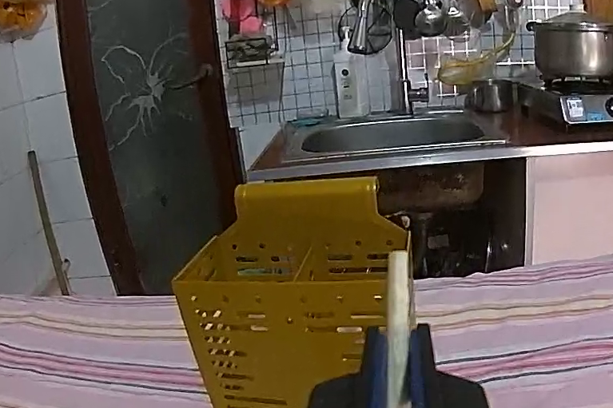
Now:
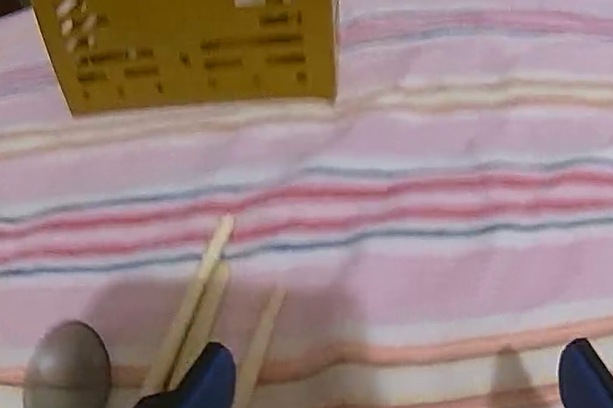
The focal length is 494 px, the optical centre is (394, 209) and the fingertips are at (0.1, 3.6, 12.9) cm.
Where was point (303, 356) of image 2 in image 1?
out of view
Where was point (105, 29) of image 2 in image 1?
[250, 383]
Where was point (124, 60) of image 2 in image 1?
[264, 403]
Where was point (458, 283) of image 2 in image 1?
out of view
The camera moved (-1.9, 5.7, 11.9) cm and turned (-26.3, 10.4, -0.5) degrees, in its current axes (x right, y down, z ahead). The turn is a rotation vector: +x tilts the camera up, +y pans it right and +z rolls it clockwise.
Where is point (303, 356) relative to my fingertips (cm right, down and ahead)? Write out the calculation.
Match in image 1: out of view, so can't triangulate
Depth by eye ≈ 13.9 cm
Right of the camera ≈ -2.7 cm
Down from the camera ≈ 4.3 cm
From the fingertips = (right, down, depth) - fingertips = (-2.7, 4.3, 13.9) - (0.1, 3.6, 12.9) = (-2.8, 0.7, 1.0) cm
Between the fingers? maybe
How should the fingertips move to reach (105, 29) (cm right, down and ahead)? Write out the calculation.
Match in image 1: (250, 383)
Lens distortion: too large to triangulate
Depth by eye ≈ 19.4 cm
Right of the camera ≈ -13.8 cm
Down from the camera ≈ -8.6 cm
From the fingertips = (right, down, depth) - fingertips = (-13.8, -8.6, 19.4) - (0.1, 3.6, 12.9) = (-13.9, -12.2, 6.5) cm
Between the fingers? no
